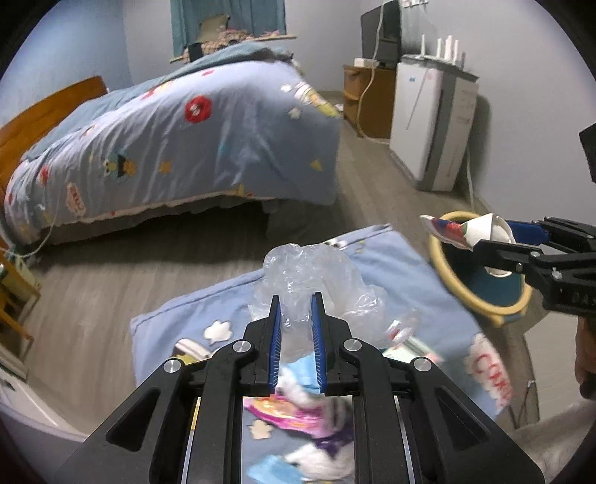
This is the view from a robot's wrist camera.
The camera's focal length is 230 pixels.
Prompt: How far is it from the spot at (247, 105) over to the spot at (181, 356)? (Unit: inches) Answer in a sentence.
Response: The vector from the spot at (247, 105) to the spot at (181, 356) has a length of 21 inches.

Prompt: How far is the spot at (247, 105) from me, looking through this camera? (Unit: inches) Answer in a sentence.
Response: The distance from the camera to the spot at (247, 105) is 18 inches.

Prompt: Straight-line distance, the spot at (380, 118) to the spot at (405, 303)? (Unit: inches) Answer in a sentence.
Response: The distance from the spot at (380, 118) to the spot at (405, 303) is 54 inches.

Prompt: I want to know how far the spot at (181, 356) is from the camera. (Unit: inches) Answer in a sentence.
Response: The camera is separated from the spot at (181, 356) by 11 inches.

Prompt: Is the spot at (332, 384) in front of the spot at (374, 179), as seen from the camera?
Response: Yep

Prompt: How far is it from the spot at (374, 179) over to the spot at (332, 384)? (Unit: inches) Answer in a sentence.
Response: The distance separating the spot at (374, 179) and the spot at (332, 384) is roughly 42 inches.

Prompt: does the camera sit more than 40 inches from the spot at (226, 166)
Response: Nope

